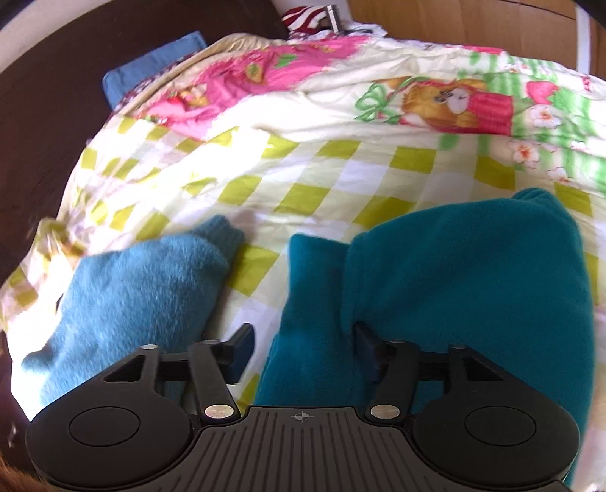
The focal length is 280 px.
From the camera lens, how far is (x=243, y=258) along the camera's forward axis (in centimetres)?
29.8

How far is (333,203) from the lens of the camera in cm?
31.6

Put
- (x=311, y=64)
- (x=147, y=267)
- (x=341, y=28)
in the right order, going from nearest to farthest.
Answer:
(x=147, y=267) → (x=311, y=64) → (x=341, y=28)

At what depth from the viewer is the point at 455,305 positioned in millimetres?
114

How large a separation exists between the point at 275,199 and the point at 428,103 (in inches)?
11.09

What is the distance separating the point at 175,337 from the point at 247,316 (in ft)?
0.229

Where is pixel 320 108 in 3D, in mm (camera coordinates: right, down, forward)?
(26, -258, 431)

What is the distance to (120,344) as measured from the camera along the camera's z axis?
0.188m

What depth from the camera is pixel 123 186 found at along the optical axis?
0.450m

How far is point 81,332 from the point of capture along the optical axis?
214mm

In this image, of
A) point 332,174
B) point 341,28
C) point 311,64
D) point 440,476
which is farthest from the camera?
point 341,28

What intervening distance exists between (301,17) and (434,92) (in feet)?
3.611

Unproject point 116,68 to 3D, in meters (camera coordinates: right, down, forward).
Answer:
(-0.543, -0.550, 0.528)

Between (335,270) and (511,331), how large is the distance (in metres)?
0.090

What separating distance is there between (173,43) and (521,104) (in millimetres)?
933

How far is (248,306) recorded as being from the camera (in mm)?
259

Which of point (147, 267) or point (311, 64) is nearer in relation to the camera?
point (147, 267)

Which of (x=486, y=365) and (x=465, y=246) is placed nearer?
(x=486, y=365)

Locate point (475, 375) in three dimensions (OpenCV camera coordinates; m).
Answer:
(0.051, 0.035, 0.069)

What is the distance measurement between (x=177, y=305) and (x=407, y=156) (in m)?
0.312

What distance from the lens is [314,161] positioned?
0.372 m

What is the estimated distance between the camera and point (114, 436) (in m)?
0.039

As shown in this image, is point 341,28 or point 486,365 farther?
point 341,28
